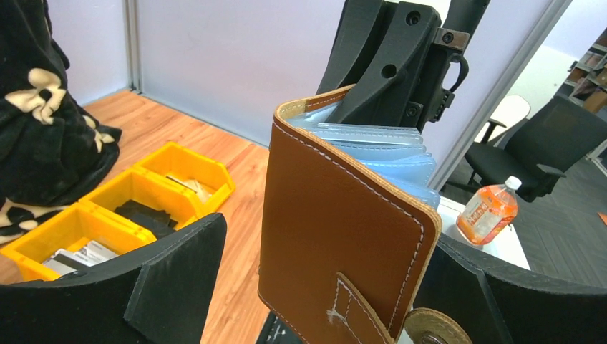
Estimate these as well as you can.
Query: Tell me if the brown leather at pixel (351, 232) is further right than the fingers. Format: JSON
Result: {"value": true}
